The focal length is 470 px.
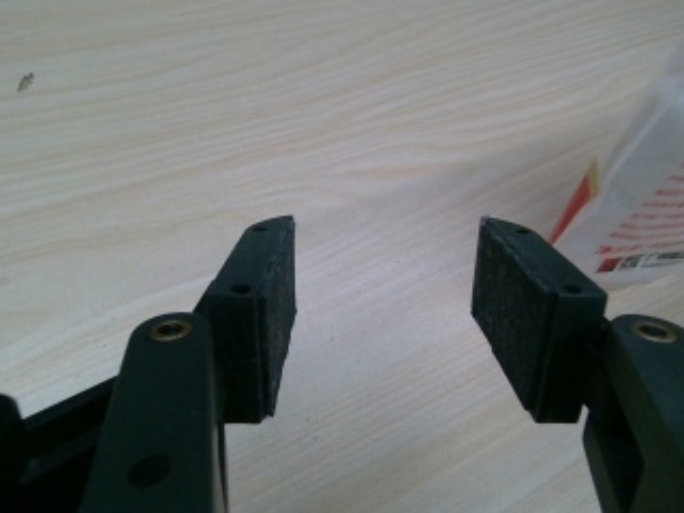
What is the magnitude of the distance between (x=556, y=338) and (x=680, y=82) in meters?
0.08

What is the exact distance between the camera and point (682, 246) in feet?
0.56

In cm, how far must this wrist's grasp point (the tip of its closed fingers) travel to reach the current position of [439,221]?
10.8

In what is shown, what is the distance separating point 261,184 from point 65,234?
3.27 inches

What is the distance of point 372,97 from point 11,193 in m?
0.18

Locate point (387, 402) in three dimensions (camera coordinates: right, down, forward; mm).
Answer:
(16, 52, 163)

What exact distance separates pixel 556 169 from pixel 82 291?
0.751ft

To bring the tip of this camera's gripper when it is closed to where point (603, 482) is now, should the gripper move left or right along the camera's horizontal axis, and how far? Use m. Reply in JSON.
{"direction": "right", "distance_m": 0.026}

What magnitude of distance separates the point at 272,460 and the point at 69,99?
206 mm

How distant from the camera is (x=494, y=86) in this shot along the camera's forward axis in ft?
0.92

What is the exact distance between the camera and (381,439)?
15.6 cm

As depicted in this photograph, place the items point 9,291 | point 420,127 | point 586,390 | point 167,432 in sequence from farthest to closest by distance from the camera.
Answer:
1. point 420,127
2. point 9,291
3. point 586,390
4. point 167,432

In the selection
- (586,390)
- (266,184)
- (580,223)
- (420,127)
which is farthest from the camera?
(420,127)

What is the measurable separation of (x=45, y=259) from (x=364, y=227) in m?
0.13

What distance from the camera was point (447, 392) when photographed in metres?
0.17

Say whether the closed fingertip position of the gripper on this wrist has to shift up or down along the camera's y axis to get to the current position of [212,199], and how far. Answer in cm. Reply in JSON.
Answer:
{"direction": "up", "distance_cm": 2.7}

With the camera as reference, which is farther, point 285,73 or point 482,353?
point 285,73

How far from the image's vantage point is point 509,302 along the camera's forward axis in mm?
92

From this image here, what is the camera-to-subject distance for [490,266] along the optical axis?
102 mm

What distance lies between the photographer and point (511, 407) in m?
0.17

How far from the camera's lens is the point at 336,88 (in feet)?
0.86

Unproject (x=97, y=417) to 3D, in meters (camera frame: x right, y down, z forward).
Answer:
(-0.037, 0.024, 0.070)

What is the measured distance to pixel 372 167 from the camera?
22.9 centimetres

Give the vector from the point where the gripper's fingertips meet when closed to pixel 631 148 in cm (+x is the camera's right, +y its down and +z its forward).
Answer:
(6.7, -3.2, 1.5)

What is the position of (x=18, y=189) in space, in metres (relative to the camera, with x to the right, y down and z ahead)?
(-0.139, -0.029, 0.203)

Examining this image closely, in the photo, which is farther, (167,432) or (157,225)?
(157,225)

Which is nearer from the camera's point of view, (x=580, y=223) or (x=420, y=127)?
(x=580, y=223)
